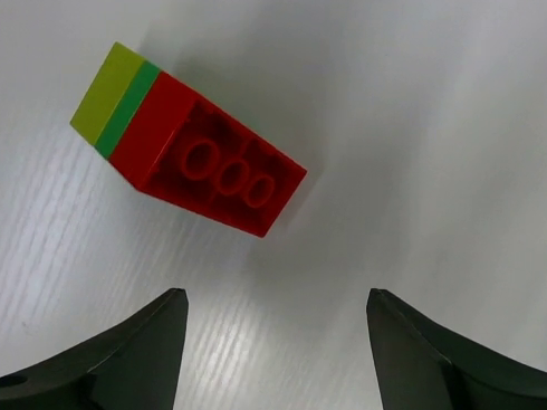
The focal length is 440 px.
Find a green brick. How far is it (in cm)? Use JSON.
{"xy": [117, 72], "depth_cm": 13.5}
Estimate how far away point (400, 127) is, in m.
0.182
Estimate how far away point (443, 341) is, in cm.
9.8
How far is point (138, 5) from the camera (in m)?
0.171
